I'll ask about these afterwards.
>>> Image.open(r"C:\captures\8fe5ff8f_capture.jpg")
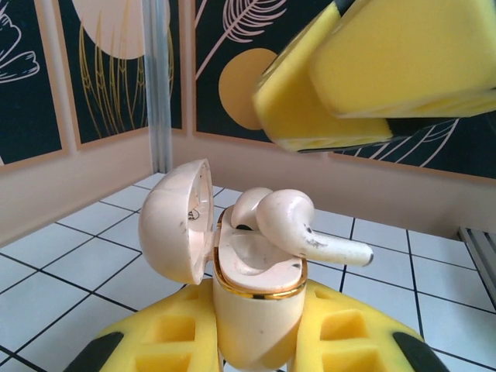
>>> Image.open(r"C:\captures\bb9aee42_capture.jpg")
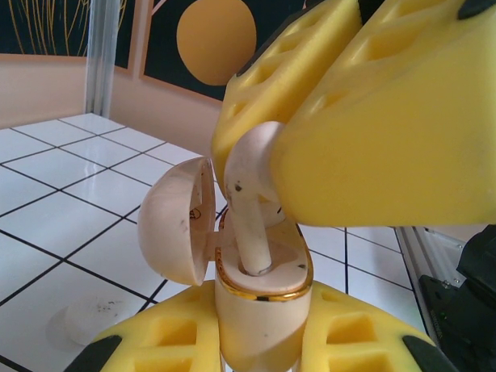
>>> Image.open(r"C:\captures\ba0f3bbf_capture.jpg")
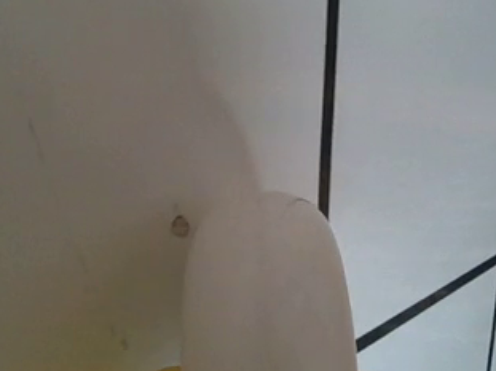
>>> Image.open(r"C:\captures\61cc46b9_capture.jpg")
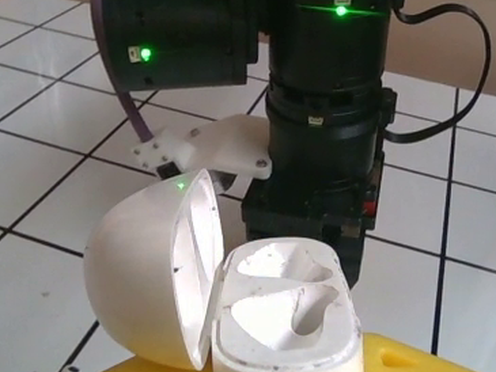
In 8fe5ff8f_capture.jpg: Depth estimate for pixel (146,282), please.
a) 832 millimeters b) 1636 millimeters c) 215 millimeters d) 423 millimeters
d)
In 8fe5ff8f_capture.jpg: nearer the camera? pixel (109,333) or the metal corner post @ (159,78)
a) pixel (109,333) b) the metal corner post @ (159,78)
a)
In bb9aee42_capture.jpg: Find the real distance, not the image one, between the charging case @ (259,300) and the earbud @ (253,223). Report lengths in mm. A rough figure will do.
15 millimeters
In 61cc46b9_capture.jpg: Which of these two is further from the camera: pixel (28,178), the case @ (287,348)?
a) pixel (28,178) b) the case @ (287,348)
a)
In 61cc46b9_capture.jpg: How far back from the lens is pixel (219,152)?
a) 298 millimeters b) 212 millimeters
a)
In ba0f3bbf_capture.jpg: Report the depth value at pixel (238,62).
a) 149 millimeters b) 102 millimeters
b)
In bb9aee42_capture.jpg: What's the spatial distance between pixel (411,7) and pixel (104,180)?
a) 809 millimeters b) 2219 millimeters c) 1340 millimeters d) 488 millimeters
d)
